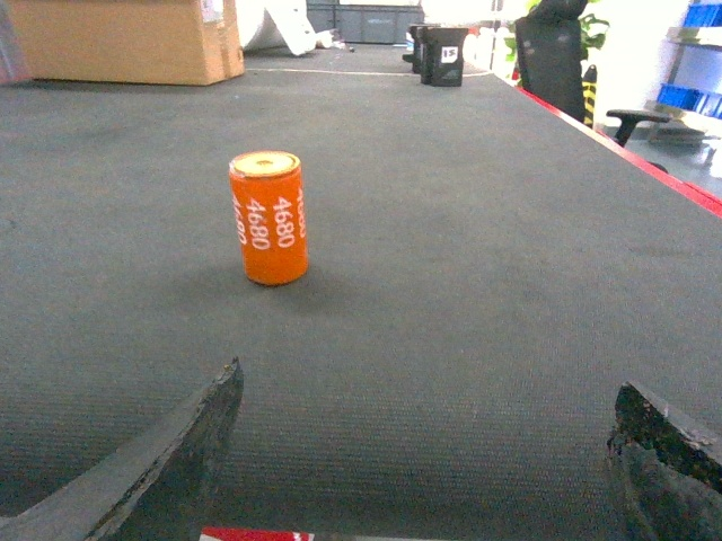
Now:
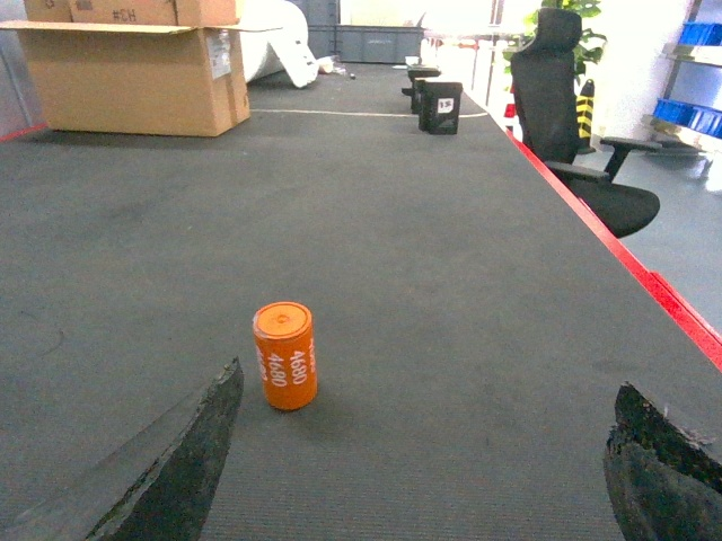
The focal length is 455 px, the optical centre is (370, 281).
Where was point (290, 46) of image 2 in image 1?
[288, 14]
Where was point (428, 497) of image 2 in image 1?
[444, 362]
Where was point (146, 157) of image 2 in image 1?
[131, 98]
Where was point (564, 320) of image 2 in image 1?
[593, 216]
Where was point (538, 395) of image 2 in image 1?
[571, 274]
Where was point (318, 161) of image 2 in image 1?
[315, 103]
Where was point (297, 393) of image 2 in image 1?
[283, 262]
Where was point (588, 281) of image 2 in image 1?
[615, 188]
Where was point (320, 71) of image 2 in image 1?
[319, 45]
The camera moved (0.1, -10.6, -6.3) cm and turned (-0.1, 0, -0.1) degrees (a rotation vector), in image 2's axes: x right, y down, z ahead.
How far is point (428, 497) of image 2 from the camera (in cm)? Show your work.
Same point in image 1: (444, 362)
Lens distortion: small
Without the rotation = (444, 362) rotated by (0.1, 0, 0.1) degrees = (444, 361)
Parallax in y = 361 - 497 = -136 px
Pixels from centre = 361 - 281 = 80 px
Depth = (focal length * move down - pixels from centre * move ahead) / parallax = (455 * (-10.6) - 80 * (-6.3)) / (-136) = (-4823 - (-504)) / (-136) = -4319 / (-136) = 31.8 cm
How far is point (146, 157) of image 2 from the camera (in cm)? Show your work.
Same point in image 1: (131, 98)
Lens distortion: small
Without the rotation = (131, 98) rotated by (0.1, 0, 0.1) degrees = (131, 97)
Parallax in y = 97 - 157 = -60 px
Pixels from centre = 97 - 281 = -184 px
Depth = (focal length * move down - pixels from centre * move ahead) / parallax = (455 * (-10.6) - (-184) * (-6.3)) / (-60) = (-4823 - 1159.2) / (-60) = -5982.2 / (-60) = 99.7 cm
